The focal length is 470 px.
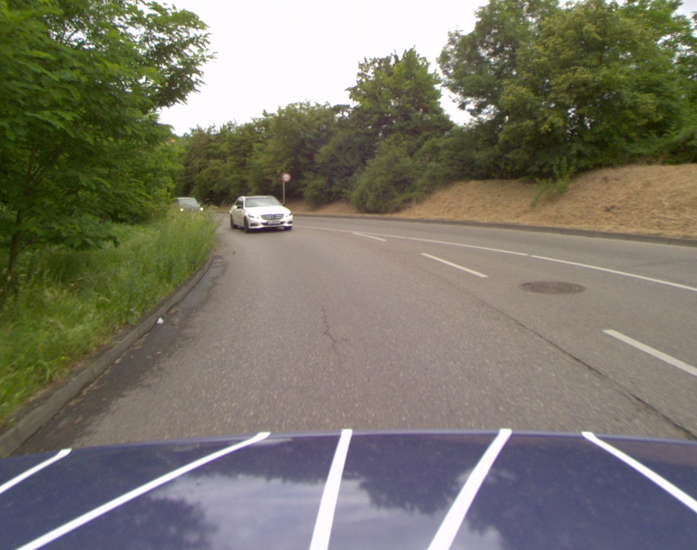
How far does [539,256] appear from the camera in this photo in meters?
10.1

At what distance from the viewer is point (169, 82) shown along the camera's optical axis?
7304mm

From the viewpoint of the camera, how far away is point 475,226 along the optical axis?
1641cm

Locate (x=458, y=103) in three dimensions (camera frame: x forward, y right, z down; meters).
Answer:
(22.26, 5.46, -8.51)

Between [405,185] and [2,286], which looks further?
[405,185]

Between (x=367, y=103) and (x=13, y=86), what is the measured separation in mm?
25352

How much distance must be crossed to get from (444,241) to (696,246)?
5706 mm

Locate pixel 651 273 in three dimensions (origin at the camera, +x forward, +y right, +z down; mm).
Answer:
(7985, 5094, -48)

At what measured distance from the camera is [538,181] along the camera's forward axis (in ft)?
54.7

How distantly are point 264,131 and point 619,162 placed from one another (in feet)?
121

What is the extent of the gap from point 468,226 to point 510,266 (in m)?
7.74

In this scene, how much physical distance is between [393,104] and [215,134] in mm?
47606

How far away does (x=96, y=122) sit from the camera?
529cm

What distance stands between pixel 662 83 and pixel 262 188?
95.3 ft

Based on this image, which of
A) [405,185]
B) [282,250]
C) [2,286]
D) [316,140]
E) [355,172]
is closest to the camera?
[2,286]

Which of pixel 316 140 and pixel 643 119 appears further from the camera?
pixel 316 140

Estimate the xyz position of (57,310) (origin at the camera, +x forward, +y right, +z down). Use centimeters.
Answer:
(457, -276, 31)

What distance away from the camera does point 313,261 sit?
36.0 feet

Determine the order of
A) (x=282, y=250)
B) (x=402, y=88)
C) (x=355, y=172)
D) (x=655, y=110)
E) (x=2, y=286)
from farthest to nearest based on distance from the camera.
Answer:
(x=355, y=172), (x=402, y=88), (x=655, y=110), (x=282, y=250), (x=2, y=286)

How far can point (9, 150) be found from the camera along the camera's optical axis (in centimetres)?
392

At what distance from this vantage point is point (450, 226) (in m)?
17.4

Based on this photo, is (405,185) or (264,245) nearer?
(264,245)

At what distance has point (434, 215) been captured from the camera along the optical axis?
21.0 metres
